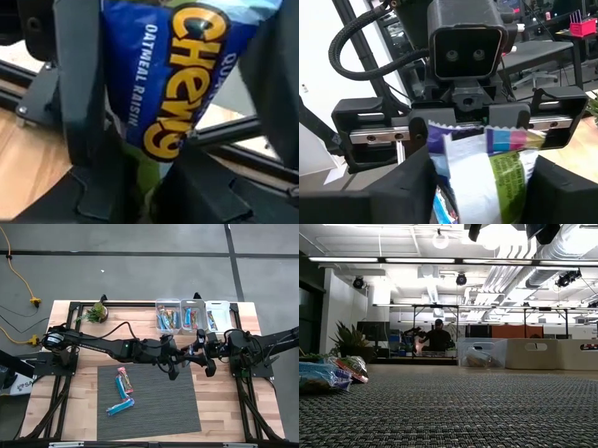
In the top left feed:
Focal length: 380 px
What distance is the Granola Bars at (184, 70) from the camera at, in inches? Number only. 2.9
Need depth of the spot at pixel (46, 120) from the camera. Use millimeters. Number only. 474
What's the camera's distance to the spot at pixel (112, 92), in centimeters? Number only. 8.2
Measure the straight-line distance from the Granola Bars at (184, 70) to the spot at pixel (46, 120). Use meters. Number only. 0.423
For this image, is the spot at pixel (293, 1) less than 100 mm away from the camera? Yes
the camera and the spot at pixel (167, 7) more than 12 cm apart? No
